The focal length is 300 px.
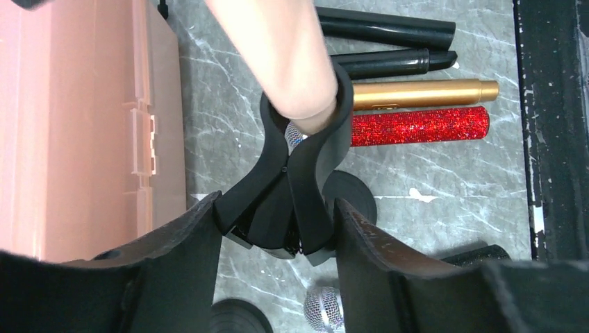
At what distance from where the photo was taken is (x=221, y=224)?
0.408 feet

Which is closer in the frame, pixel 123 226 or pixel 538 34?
pixel 123 226

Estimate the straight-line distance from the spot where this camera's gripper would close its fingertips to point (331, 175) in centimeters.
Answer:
23.7

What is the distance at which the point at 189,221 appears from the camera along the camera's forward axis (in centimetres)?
10.4

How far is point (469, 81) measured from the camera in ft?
1.17

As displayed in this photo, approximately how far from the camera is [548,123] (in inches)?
14.12

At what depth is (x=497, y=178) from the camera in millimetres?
362

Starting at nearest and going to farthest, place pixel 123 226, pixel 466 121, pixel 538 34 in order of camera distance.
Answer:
pixel 123 226
pixel 466 121
pixel 538 34

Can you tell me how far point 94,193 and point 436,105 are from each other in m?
0.38

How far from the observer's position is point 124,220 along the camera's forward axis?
29.5 cm

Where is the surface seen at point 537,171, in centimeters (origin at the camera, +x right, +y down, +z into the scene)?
(29.1, 0.4, 35.4)

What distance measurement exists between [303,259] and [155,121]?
0.806ft

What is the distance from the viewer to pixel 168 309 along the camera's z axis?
0.08 meters

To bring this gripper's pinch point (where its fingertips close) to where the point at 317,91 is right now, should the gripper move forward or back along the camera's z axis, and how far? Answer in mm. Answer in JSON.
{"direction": "back", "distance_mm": 27}

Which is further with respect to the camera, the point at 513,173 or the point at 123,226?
the point at 513,173

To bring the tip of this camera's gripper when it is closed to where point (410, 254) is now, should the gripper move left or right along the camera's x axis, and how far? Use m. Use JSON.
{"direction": "right", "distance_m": 0.037}

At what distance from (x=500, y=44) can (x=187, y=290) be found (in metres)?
0.46

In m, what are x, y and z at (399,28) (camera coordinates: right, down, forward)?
(0.133, -0.176, 0.372)

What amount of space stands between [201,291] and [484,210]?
1.208ft

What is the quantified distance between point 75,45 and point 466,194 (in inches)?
17.55

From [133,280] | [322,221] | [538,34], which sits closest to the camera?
[133,280]

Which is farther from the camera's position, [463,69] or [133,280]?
[463,69]

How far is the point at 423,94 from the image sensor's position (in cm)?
36.1

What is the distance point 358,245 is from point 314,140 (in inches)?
2.23

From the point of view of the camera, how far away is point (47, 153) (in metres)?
0.23

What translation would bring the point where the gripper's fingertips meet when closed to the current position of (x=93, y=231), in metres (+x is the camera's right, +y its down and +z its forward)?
(-0.171, 0.038, 0.113)

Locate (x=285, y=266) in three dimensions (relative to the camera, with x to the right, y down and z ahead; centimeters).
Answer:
(-1.0, 12.9, 39.2)
